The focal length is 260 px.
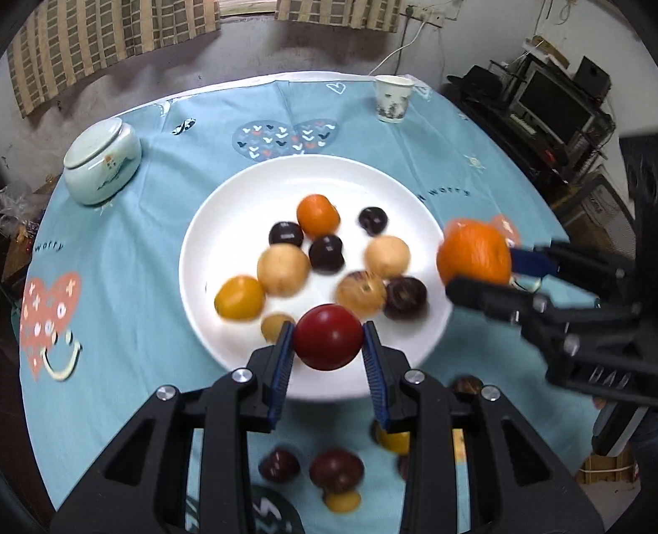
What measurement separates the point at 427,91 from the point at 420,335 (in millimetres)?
609

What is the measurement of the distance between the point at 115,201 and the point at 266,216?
228mm

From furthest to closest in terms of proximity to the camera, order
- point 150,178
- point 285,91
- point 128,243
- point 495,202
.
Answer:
point 285,91
point 495,202
point 150,178
point 128,243

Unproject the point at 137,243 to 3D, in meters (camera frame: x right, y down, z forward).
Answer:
(-0.212, -0.025, 0.227)

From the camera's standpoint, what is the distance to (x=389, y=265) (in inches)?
8.86

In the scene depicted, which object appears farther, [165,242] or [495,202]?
[495,202]

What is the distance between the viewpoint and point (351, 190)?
11.22 inches

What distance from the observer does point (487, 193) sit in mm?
341

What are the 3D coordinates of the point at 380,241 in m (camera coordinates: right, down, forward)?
(0.047, -0.023, 0.231)

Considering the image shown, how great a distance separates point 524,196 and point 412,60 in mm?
959

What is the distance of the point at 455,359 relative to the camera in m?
0.219

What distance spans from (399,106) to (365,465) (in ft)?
1.647

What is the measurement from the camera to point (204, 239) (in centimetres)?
22.3

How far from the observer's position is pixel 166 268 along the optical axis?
0.719 feet

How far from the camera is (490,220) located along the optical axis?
1.033ft

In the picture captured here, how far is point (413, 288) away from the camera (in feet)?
0.715

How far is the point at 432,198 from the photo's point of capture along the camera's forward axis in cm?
32.0

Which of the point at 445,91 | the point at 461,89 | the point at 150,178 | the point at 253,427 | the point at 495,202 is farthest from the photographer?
the point at 445,91

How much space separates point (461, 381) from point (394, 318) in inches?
3.47

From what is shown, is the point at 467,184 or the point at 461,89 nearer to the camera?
the point at 467,184

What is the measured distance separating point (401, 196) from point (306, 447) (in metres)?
0.265

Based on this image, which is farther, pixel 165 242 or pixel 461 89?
pixel 461 89

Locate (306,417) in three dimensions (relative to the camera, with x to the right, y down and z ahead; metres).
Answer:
(-0.017, 0.120, 0.180)
